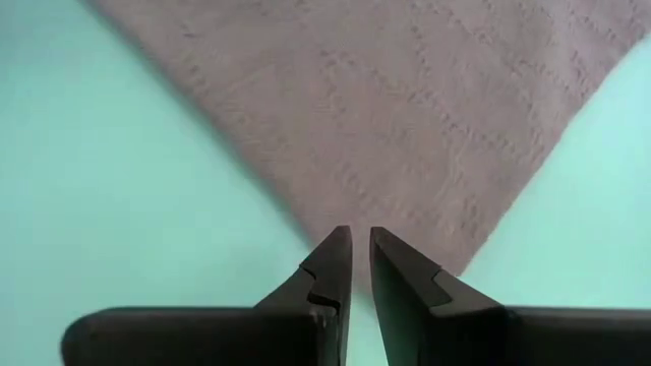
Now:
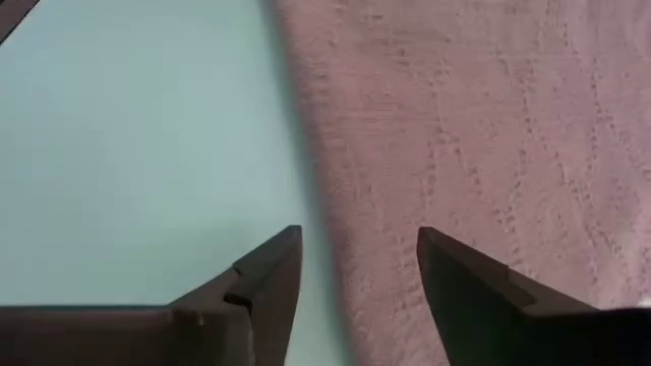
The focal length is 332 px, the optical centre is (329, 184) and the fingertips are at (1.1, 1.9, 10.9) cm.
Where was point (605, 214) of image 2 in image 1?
[520, 42]
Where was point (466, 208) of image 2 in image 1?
[383, 107]
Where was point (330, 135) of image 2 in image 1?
[226, 115]
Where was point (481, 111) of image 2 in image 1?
[357, 13]
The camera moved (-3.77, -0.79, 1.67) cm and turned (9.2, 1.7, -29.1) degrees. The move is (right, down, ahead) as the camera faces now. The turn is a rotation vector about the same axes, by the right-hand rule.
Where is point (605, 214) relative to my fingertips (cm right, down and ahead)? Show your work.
Same point in image 1: (520, 42)
Lens distortion: small
Without the rotation = (520, 42) rotated by (-9.2, -1.7, 29.1) degrees = (532, 202)
Shift in x = 532 - 605 = -73 px
Pixels from centre = 532 - 329 = 203 px
Depth = (focal length * move right - pixels from centre * move ahead) / shift = (332 * (-3.77) - 203 * 1.67) / (-73) = (-1251.64 - 339.01) / (-73) = -1590.65 / (-73) = 21.8 cm
Right of the camera ≈ 18.4 cm
Down from the camera ≈ 2.0 cm
From the fingertips = (right, down, depth) - fingertips = (18.4, 2.0, 21.8) - (1.1, 1.9, 10.9) = (17.3, 0.1, 10.9) cm
Is that point where the fingertips would close? no
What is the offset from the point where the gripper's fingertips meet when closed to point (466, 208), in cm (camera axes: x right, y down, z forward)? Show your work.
Same point in image 1: (383, 107)
Lens distortion: small
Without the rotation = (383, 107) rotated by (-9.2, -1.7, 29.1) degrees = (389, 192)
Shift in x = 389 - 466 = -77 px
Pixels from centre = 389 - 329 = 60 px
Depth = (focal length * move right - pixels from centre * move ahead) / shift = (332 * (-3.77) - 60 * 1.67) / (-77) = (-1251.64 - 100.2) / (-77) = -1351.84 / (-77) = 17.6 cm
Right of the camera = (x - centre x) * depth / focal length = (466 - 329) * 17.6 / 332 = 7.3 cm
Down from the camera = (y - centre y) * depth / focal length = (208 - 184) * 17.6 / 332 = 1.3 cm
From the fingertips = (right, down, depth) - fingertips = (7.3, 1.3, 17.6) - (1.1, 1.9, 10.9) = (6.2, -0.6, 6.7) cm
Is that point where the fingertips would close? no
